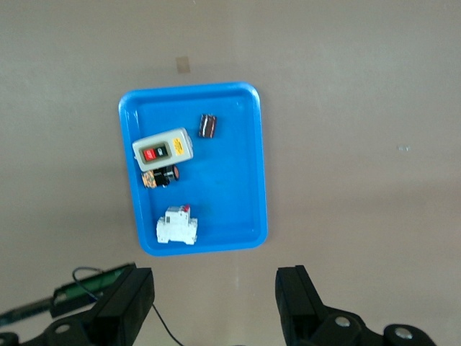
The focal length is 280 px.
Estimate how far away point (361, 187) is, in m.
0.59
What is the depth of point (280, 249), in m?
0.62
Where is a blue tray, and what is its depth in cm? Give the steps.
Pixel: (221, 182)
Endpoints: (187, 86), (201, 252)
Span in the image = √((201 − 187)² + (252 − 86)²) = 167 px
True span ≈ 33.0 cm
Distance from the camera = focal length × true span ÷ span in the image = 280 × 33.0 ÷ 167 = 55.3 cm
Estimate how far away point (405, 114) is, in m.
0.56
